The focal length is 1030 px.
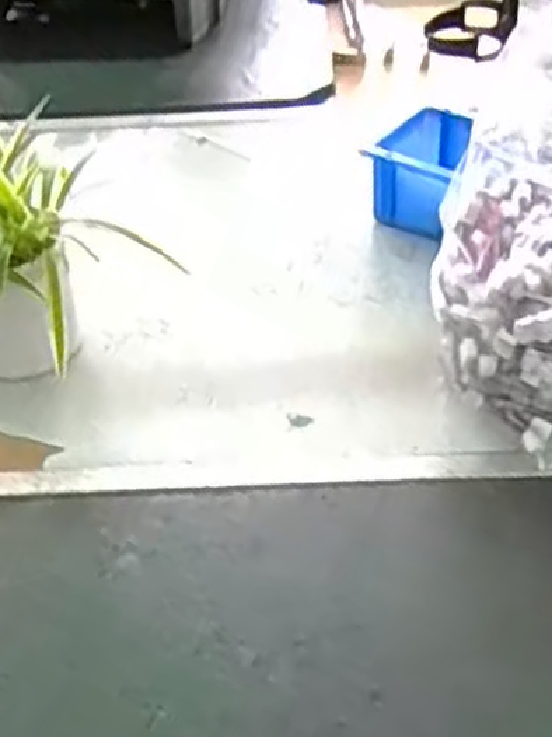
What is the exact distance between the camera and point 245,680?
0.56 m

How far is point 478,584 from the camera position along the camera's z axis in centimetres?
60.3

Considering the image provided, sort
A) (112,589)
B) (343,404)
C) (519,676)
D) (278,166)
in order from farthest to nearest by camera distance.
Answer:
1. (278,166)
2. (343,404)
3. (112,589)
4. (519,676)

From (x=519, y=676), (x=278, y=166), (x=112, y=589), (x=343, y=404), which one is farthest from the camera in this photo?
(x=278, y=166)

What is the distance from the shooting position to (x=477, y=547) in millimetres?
625

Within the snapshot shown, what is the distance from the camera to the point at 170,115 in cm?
106.0

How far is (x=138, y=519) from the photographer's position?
663 millimetres

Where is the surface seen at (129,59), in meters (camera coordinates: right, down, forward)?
(-0.164, -0.347, 1.177)

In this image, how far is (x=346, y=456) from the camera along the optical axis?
69.7cm

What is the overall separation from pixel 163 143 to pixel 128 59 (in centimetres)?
22.1

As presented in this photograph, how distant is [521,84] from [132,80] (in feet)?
1.92

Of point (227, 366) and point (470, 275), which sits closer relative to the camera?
point (470, 275)

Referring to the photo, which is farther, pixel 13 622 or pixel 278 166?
pixel 278 166

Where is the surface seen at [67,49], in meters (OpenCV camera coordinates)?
(-0.237, -0.362, 1.193)

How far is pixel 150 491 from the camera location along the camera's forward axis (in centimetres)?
68.0

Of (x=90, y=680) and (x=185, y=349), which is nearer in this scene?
(x=90, y=680)

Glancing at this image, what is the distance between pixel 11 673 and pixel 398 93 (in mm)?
915

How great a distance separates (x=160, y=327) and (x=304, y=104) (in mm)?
396

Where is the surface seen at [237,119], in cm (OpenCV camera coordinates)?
(-3.9, -25.5, 107.2)

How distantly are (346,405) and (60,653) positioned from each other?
0.876ft

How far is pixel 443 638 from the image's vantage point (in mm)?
576

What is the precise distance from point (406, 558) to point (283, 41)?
78.6cm

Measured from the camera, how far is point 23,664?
584mm
